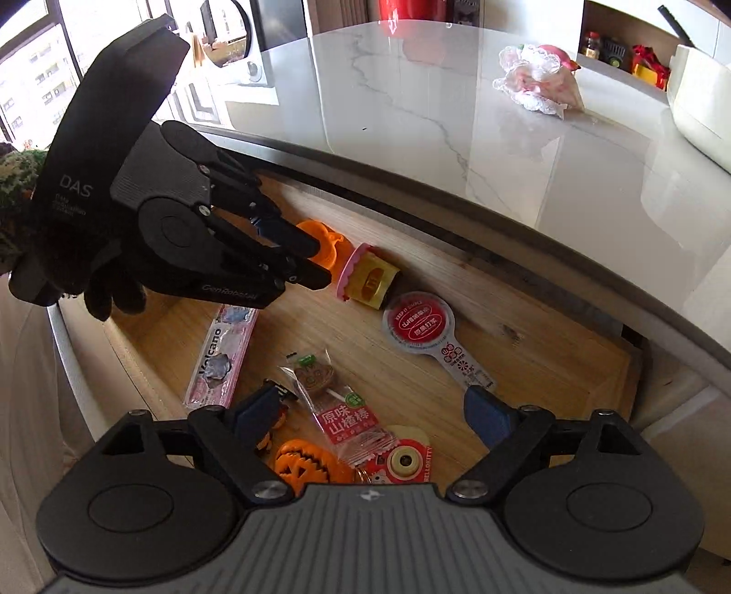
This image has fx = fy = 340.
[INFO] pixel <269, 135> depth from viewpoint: 18.8 cm
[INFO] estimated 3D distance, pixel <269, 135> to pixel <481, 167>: 12.9 cm
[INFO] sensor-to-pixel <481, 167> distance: 14.8 cm
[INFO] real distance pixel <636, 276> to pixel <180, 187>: 19.2 cm
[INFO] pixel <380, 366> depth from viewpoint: 26.6 cm
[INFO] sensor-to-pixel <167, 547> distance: 3.7 cm
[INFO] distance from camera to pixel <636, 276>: 10.5 cm
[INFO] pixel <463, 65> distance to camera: 26.2 cm
